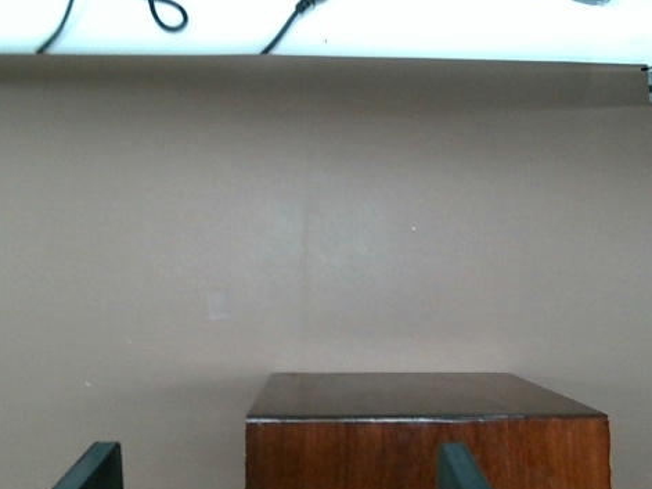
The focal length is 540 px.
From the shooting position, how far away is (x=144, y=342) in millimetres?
575

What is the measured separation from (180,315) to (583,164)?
47.7 cm

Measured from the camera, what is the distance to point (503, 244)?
596 mm

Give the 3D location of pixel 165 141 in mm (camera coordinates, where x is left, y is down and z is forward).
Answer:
(179, -114, 597)

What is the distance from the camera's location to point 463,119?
60.8 cm

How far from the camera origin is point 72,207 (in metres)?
0.587

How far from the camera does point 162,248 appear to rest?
585 mm

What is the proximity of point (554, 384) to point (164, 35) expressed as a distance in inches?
22.87

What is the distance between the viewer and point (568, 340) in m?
0.587

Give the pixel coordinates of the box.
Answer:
[427,478]

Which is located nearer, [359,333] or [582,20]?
[359,333]

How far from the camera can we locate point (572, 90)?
2.019ft

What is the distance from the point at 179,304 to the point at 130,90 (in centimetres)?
24.6

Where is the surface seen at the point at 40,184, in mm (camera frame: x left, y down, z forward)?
(317, -66, 588)

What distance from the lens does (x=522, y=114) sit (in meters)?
0.611

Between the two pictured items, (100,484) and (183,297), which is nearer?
(100,484)

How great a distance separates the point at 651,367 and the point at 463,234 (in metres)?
0.252
